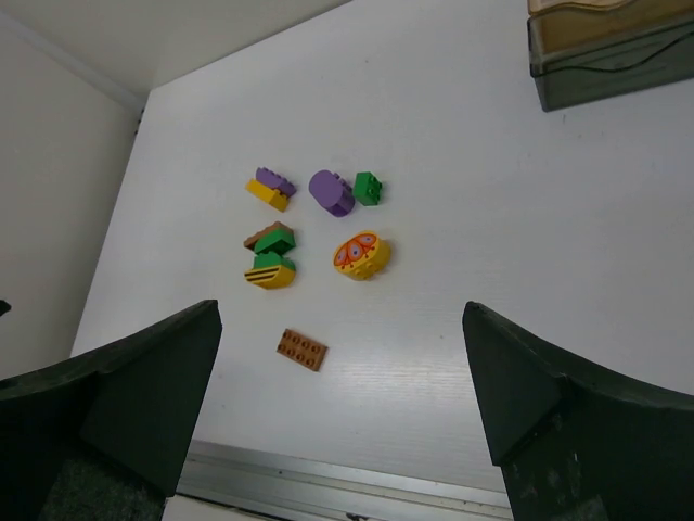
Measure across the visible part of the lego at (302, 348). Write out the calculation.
Actual size ≈ 3.1 cm
Opposite edges: (296, 361), (307, 338)
Apparent size = √((307 - 296)² + (361 - 338)²) = 25 px
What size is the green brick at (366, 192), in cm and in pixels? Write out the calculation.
Actual size ≈ 4.0 cm
Opposite edges: (364, 205), (370, 173)
Apparent size = √((370 - 364)² + (205 - 173)²) = 33 px
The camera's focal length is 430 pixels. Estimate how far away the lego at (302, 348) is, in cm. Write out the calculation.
Depth = focal length · actual size / apparent size = 430 · 3.1 / 25 = 53.3 cm
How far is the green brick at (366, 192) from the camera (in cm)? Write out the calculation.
Depth = focal length · actual size / apparent size = 430 · 4.0 / 33 = 52.1 cm
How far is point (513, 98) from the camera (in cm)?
49.2
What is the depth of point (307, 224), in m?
0.585
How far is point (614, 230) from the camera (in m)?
0.392
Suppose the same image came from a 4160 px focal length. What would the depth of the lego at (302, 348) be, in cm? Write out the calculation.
Depth = focal length · actual size / apparent size = 4160 · 3.1 / 25 = 515.8 cm
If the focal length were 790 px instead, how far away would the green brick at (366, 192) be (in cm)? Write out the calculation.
Depth = focal length · actual size / apparent size = 790 · 4.0 / 33 = 95.8 cm
